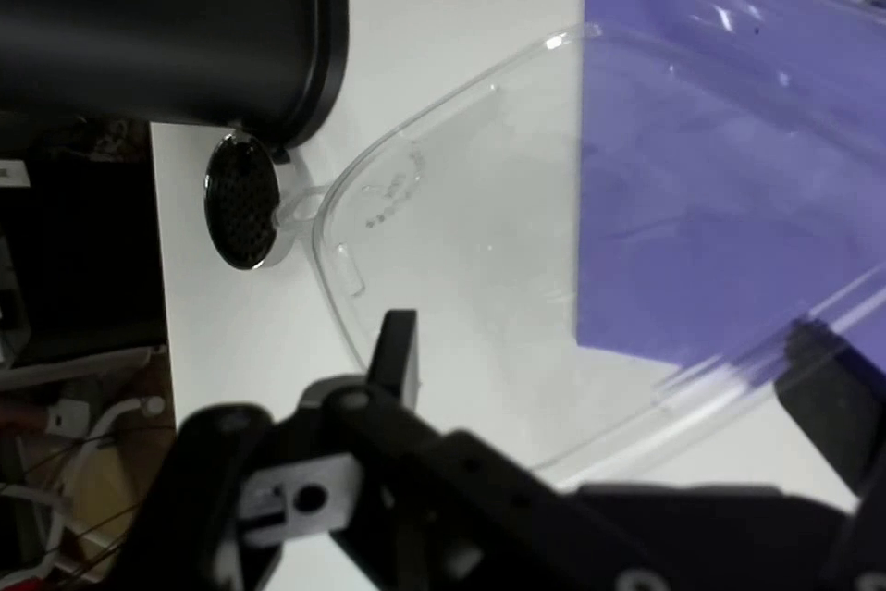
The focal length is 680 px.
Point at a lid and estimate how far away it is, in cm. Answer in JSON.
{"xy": [609, 241], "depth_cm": 31.4}
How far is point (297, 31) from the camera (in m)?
0.407
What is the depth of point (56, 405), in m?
2.071
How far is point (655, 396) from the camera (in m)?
0.309
